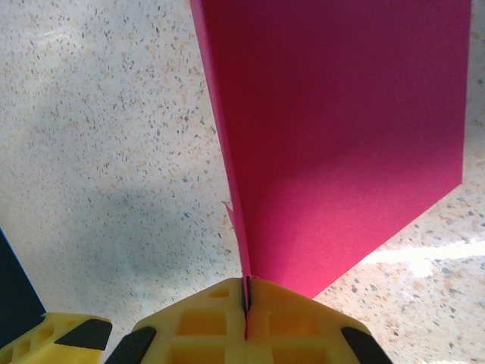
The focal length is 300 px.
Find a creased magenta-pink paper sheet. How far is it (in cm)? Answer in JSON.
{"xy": [337, 96], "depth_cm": 11.5}
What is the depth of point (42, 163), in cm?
32.3
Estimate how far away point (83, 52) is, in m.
0.209
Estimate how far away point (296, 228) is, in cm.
14.2
